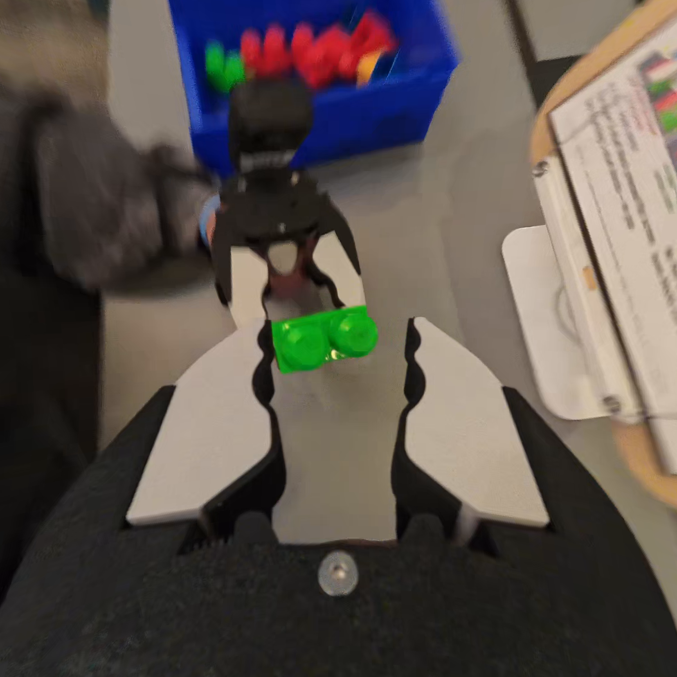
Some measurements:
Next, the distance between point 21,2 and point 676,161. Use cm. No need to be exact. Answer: That's roughly 255 centimetres.
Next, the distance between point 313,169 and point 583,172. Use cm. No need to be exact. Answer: That's roughly 30 centimetres.
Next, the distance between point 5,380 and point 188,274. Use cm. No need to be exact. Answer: That's roughly 22 centimetres.
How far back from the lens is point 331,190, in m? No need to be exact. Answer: Close to 0.43 metres.
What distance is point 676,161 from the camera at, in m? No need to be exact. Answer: I'd say 0.21 metres.
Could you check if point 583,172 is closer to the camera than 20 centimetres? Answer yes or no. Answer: No
